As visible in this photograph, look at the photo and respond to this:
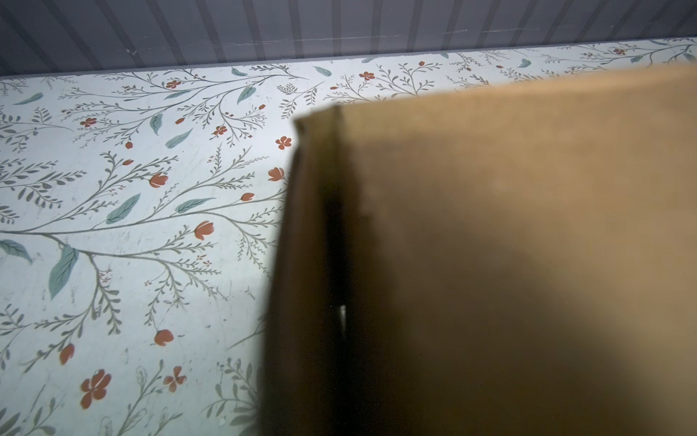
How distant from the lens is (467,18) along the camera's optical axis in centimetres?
35.5

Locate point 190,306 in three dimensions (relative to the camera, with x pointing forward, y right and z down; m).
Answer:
(0.167, -0.109, 0.056)

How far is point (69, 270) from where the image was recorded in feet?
0.59

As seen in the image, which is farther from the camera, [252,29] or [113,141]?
[252,29]

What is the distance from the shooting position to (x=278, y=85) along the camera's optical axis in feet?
0.98

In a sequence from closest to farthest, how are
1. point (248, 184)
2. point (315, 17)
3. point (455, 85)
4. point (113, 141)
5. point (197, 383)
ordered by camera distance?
point (197, 383)
point (248, 184)
point (113, 141)
point (455, 85)
point (315, 17)

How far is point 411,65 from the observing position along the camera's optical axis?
32.5 centimetres

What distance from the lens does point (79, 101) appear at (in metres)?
0.28

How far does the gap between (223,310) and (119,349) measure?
0.207 ft

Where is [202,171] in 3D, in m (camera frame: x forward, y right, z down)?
(0.229, -0.137, -0.041)

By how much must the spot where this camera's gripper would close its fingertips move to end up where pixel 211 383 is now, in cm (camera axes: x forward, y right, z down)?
(5.1, -8.1, 4.1)

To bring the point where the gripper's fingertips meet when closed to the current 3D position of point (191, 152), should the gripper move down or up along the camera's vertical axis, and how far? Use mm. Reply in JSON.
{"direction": "up", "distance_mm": 111}

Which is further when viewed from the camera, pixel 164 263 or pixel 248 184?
pixel 248 184

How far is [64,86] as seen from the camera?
29.1cm

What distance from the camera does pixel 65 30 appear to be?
1.018 ft

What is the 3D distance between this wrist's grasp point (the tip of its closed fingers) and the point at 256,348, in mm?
88

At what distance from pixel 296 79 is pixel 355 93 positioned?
0.08 metres

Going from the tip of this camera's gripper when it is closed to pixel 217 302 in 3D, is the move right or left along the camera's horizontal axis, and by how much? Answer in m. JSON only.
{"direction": "left", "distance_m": 0.090}

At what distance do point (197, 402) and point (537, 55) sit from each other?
51.2cm

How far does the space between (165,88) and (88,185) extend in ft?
0.46

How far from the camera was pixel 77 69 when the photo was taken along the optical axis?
344 millimetres

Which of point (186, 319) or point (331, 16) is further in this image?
point (331, 16)

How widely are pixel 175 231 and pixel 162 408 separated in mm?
112

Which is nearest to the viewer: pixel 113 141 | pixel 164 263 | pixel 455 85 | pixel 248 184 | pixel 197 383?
pixel 197 383

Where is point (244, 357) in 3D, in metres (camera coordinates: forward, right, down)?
(0.152, -0.065, 0.081)

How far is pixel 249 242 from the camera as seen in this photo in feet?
0.63

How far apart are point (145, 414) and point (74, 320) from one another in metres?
0.08
